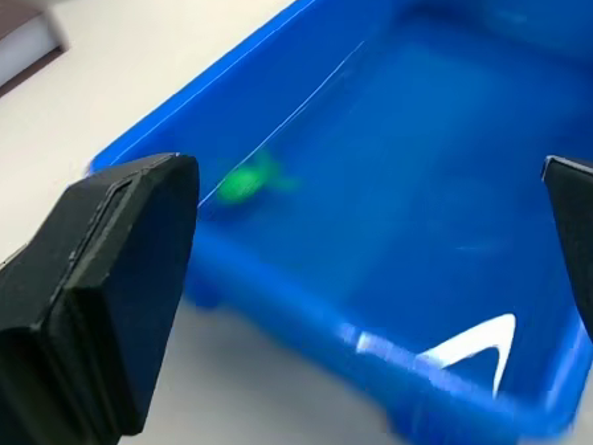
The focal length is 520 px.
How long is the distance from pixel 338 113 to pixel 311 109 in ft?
0.054

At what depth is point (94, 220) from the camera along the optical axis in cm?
6.7

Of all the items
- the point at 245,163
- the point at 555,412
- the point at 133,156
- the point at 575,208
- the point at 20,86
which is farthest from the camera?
the point at 20,86

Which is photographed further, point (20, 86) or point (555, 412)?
point (20, 86)

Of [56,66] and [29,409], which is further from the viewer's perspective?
[56,66]

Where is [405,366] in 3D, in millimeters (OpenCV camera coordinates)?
(32, 42, 152)

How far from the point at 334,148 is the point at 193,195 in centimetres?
21.3

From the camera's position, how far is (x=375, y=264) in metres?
0.255

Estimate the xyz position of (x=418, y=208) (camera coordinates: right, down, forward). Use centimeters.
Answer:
(6.5, -0.8, 27.1)

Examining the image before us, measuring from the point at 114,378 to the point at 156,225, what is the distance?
2.1cm

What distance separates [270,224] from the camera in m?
0.272

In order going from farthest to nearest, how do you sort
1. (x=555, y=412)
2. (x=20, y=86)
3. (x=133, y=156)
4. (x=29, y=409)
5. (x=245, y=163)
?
(x=20, y=86)
(x=245, y=163)
(x=133, y=156)
(x=555, y=412)
(x=29, y=409)

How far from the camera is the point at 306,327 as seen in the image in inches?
6.64

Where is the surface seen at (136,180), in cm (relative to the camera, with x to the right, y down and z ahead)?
(-2.2, -0.6, 7.4)

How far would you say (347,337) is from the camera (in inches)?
6.29

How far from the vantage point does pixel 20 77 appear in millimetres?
394

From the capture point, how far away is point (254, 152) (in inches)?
11.50

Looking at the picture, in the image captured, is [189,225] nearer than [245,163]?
Yes

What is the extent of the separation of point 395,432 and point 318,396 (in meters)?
0.035

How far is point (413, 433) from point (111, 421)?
0.157 m

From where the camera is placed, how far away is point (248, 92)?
0.869 feet

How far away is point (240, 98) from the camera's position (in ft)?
0.858

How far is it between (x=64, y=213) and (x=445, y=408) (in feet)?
0.407
